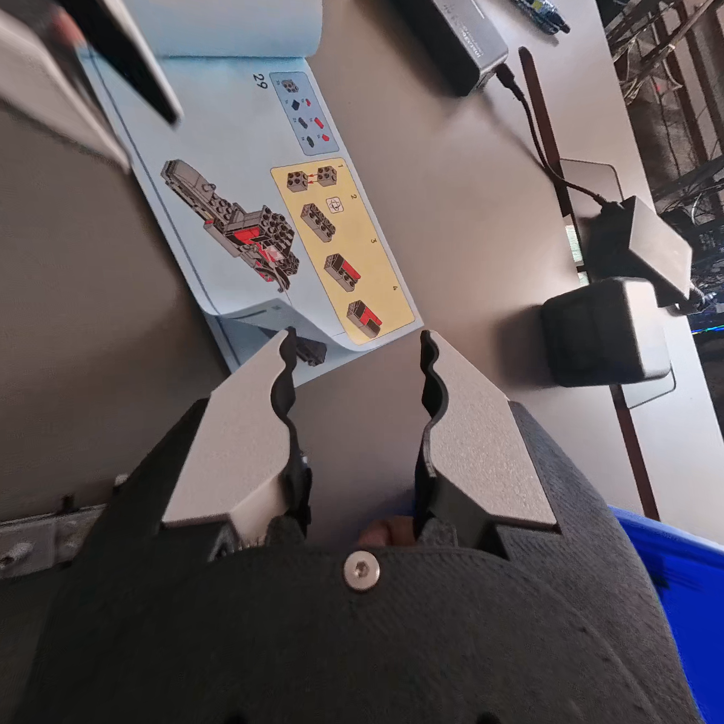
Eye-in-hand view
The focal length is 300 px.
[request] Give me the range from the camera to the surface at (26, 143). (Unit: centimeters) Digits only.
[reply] 14.1
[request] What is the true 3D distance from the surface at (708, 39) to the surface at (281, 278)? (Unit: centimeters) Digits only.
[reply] 352.8
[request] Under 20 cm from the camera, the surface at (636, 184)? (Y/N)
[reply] N
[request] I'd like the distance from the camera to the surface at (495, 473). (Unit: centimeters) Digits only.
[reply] 7.2
